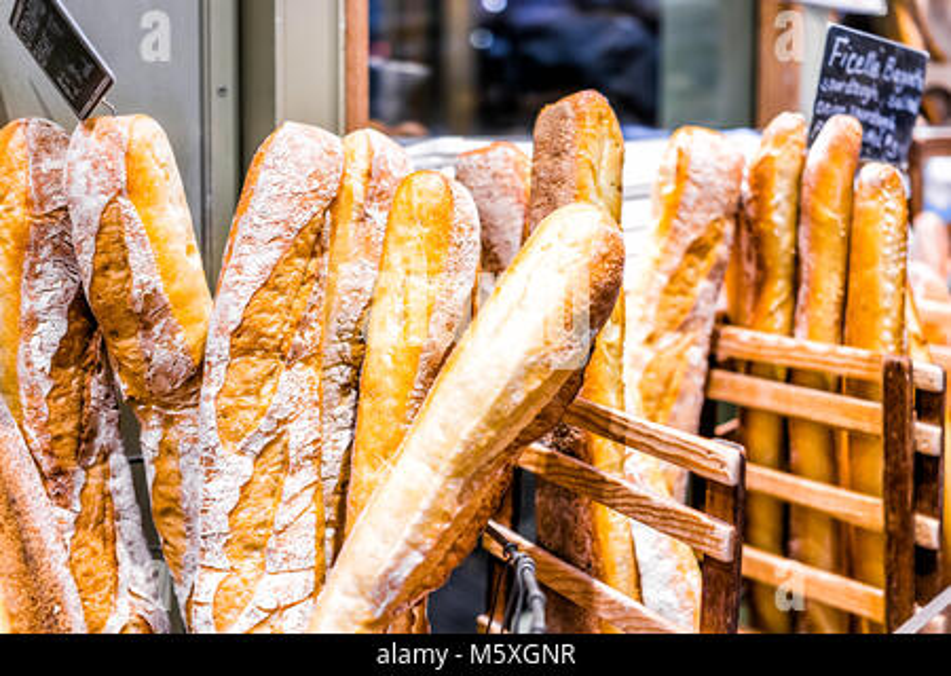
What's the 3D distance the wooden slat at (899, 493) to the chalkboard sign at (871, 89)?
=> Around 42.6 centimetres.
Is the separation between the wooden slat at (899, 493) and the camera under 240 centimetres?
=> Yes.
Which one is less deep in the scene, point (296, 546) or point (854, 43)?
=> Point (296, 546).
Give the depth of the chalkboard sign at (871, 89) relative to the camera.
=> Around 126.8 centimetres.
